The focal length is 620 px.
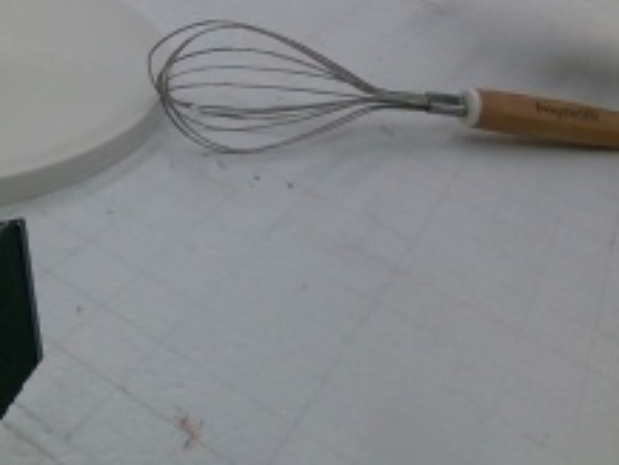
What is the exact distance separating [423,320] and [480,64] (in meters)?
0.239

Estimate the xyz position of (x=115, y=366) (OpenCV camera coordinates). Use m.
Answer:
(-0.056, 0.039, 0.177)

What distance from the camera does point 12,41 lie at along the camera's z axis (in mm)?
286

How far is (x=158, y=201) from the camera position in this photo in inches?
9.31

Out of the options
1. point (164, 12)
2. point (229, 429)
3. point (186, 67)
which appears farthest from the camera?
point (164, 12)

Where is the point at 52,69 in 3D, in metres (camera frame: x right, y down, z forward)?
(-0.117, -0.074, 0.273)

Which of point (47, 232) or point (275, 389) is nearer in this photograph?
point (275, 389)

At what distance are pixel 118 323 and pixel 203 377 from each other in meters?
0.032

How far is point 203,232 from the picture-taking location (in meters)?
0.228

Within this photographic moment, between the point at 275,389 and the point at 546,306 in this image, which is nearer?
the point at 275,389

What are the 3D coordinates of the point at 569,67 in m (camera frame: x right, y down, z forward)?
(0.175, -0.112, 0.425)

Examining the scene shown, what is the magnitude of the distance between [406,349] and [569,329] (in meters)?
0.066

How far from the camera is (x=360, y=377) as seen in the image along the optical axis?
19.3 centimetres

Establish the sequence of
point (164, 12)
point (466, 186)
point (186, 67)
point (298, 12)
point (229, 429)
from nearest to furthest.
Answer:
point (229, 429) → point (466, 186) → point (186, 67) → point (164, 12) → point (298, 12)

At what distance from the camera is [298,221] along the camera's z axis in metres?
0.244

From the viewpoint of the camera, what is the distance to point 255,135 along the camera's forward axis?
11.21 inches

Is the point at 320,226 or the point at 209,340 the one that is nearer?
the point at 209,340

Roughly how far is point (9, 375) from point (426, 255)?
184 millimetres

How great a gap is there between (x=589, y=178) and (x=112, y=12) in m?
0.264

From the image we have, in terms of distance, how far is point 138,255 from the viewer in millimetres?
212

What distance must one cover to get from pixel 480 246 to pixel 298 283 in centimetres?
8.3

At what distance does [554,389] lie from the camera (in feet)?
0.678

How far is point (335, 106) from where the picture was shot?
12.43 inches
